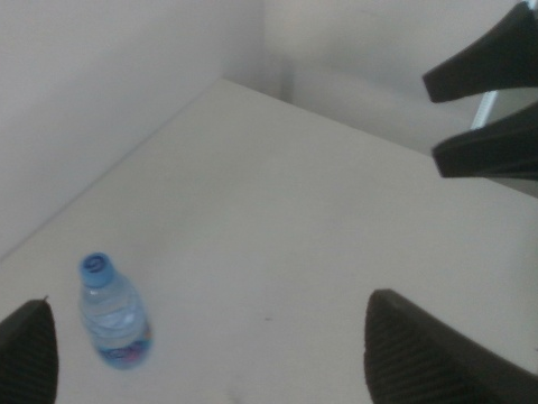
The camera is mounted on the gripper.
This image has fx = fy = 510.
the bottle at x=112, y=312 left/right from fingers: left: 84 mm
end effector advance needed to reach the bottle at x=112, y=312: 330 mm
